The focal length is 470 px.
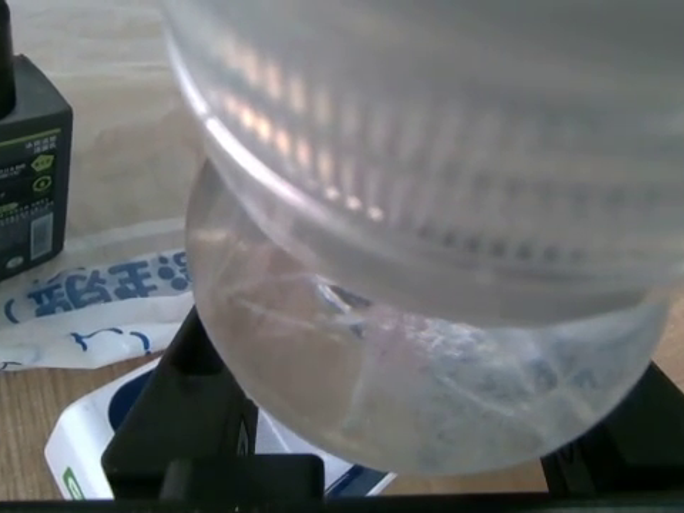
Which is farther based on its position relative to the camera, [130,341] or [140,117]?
[140,117]

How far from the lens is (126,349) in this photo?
0.629 feet

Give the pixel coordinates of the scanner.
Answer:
(134, 435)

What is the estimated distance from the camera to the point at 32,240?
205 mm

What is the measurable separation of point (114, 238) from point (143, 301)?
5.8 centimetres

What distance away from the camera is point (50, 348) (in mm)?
179

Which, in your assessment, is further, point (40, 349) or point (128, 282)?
point (128, 282)

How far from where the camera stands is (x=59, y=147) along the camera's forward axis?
18.0 centimetres

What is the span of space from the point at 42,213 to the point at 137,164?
3.39 inches

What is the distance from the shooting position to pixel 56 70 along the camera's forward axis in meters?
0.26

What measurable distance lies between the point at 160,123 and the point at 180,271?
10.5 centimetres

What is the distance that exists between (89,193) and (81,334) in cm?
9.9

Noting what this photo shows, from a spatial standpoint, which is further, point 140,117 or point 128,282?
point 140,117

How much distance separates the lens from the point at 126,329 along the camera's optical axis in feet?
0.65

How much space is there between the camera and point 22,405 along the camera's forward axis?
202 mm

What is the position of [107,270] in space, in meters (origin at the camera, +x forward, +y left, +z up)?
(0.234, 0.118, -0.007)

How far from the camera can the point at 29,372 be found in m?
0.21

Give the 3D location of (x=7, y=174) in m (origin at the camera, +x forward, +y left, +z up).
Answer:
(0.171, 0.124, 0.031)

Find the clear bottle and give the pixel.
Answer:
[455, 285]
